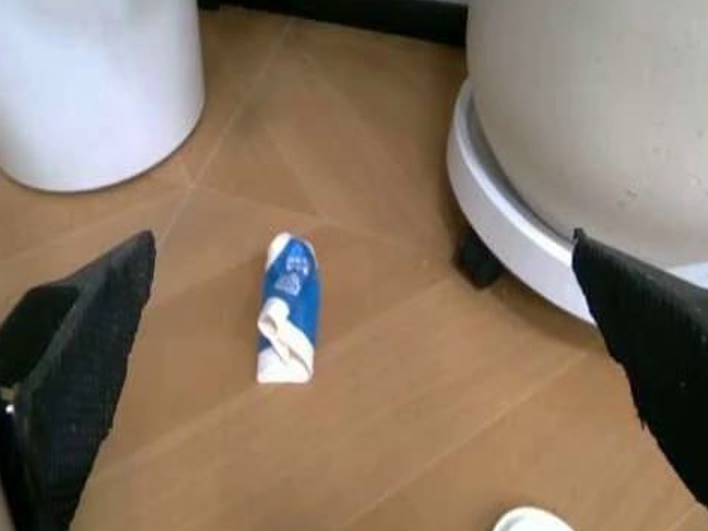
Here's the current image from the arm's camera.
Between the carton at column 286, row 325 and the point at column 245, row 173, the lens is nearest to the carton at column 286, row 325.
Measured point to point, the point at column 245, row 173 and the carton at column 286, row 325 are 0.273 m apart.
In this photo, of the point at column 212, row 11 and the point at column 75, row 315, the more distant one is the point at column 212, row 11.
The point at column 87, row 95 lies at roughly 0.595 m from the camera.
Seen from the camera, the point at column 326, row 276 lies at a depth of 0.615 m.
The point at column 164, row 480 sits 0.461 m from the camera.
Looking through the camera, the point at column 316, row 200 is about 0.689 m away.
